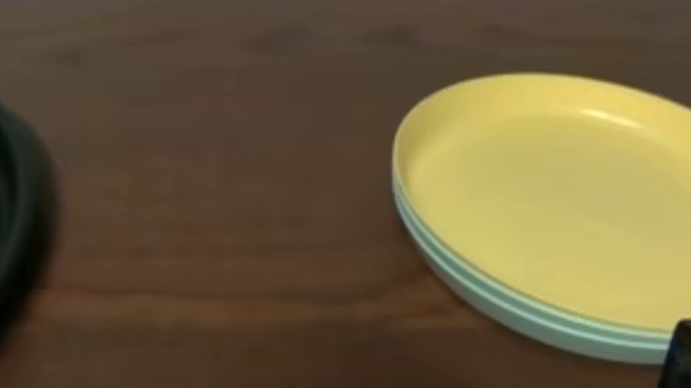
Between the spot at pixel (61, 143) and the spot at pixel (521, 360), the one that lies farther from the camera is the spot at pixel (61, 143).
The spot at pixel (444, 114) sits 42 cm from the camera.
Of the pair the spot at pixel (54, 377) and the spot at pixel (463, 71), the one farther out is the spot at pixel (463, 71).
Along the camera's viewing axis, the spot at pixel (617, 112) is 44 cm out.
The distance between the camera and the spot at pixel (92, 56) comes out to 51 cm.
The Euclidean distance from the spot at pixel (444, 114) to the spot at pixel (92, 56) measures 25 cm.
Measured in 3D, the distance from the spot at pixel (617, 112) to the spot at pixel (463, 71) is 11 cm.
